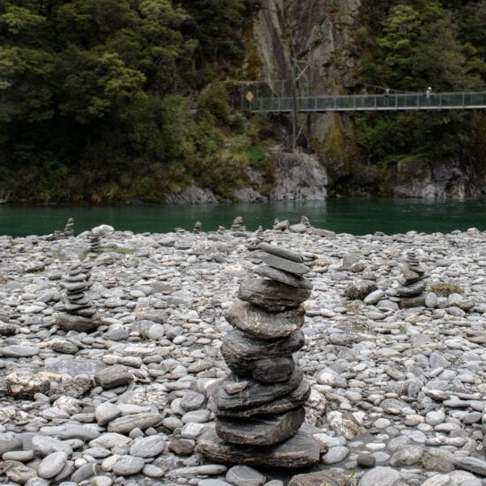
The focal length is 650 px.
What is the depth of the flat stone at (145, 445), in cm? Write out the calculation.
Endpoints: (129, 448), (165, 445)
Real size ≈ 21.7 cm
Size in pixels = √((165 - 129)² + (448 - 445)²) = 36 px
Distance = focal length × real size / size in pixels = 650 × 21.7 / 36 = 391.8 cm
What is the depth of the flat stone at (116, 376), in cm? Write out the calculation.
Endpoints: (95, 382), (132, 374)
Real size ≈ 28.6 cm
Size in pixels = √((132 - 95)² + (382 - 374)²) = 38 px
Distance = focal length × real size / size in pixels = 650 × 28.6 / 38 = 489.2 cm
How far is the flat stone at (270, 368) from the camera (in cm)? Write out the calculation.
Endpoints: (238, 374), (294, 368)
Real size ≈ 35.2 cm
Size in pixels = √((294 - 238)² + (374 - 368)²) = 56 px
Distance = focal length × real size / size in pixels = 650 × 35.2 / 56 = 408.6 cm
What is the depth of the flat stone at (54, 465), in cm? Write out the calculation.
Endpoints: (38, 475), (66, 453)
Real size ≈ 20.1 cm
Size in pixels = √((66 - 38)² + (475 - 453)²) = 36 px
Distance = focal length × real size / size in pixels = 650 × 20.1 / 36 = 362.9 cm
